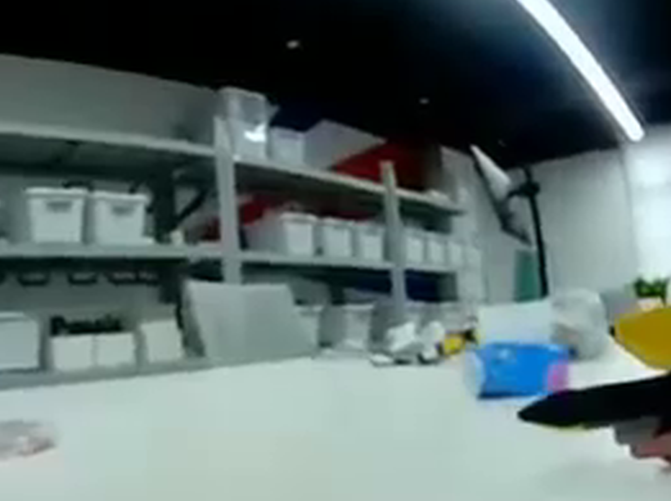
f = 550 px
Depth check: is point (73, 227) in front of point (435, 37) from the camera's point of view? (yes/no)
yes
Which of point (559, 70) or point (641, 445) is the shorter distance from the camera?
point (641, 445)
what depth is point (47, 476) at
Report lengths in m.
0.4
